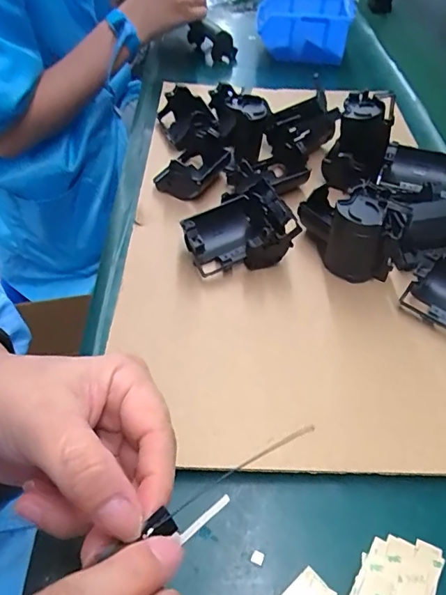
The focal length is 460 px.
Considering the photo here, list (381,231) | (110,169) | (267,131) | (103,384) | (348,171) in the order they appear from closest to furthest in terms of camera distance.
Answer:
(103,384), (381,231), (348,171), (267,131), (110,169)

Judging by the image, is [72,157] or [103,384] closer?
[103,384]

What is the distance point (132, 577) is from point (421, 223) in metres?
0.335

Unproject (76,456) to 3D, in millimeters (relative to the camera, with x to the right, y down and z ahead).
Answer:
(-51, 56, 163)

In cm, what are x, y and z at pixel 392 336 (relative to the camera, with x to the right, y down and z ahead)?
(12.6, 2.9, 34.5)

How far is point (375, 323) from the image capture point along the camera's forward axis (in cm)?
35.2

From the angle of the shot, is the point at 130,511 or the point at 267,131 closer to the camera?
the point at 130,511

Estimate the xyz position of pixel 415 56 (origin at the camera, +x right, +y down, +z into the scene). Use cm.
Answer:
(42.8, -53.4, 103.1)

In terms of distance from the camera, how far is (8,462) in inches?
7.53

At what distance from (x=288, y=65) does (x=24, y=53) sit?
378mm

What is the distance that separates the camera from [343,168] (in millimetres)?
446

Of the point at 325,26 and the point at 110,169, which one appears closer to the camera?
the point at 325,26

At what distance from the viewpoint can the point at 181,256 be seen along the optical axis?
393 millimetres

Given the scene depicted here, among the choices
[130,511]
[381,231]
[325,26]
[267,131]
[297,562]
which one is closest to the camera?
[130,511]

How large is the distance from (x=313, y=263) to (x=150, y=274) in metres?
0.137

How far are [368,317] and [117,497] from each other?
0.251 metres

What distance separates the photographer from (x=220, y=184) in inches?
18.24

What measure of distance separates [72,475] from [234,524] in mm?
127

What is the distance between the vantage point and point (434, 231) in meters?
0.378

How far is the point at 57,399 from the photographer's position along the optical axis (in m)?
0.181

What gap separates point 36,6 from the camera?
604 mm

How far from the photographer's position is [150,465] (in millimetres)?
178

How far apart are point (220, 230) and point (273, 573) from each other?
10.32 inches
